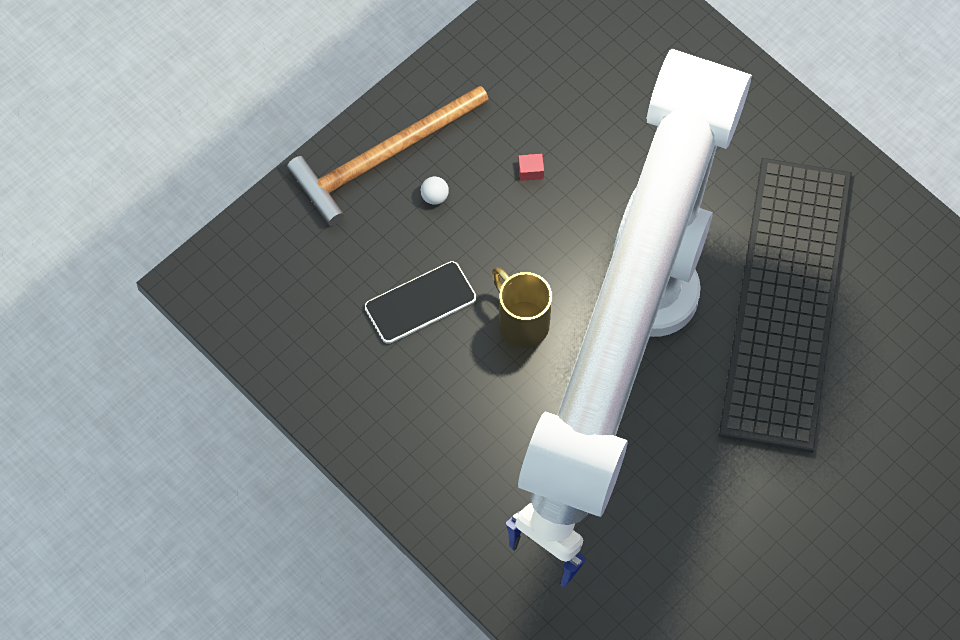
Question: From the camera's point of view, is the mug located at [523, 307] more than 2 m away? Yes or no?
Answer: yes

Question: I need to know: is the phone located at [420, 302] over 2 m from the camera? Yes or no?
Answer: yes

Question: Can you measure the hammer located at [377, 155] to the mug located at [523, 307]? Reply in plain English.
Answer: The distance is about 0.31 m.

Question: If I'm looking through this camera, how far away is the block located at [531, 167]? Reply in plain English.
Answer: Roughly 3.46 m.

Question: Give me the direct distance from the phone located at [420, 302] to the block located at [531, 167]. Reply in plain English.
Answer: Approximately 0.26 m.

